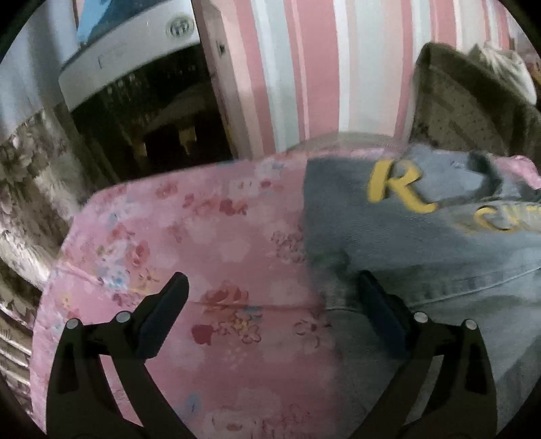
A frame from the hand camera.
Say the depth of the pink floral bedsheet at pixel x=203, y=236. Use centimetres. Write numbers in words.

Eighteen centimetres

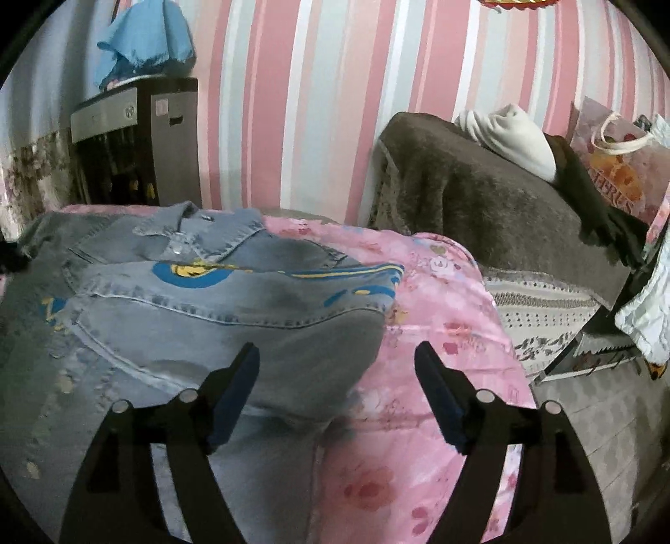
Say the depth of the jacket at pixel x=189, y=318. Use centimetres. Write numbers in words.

Twenty-one centimetres

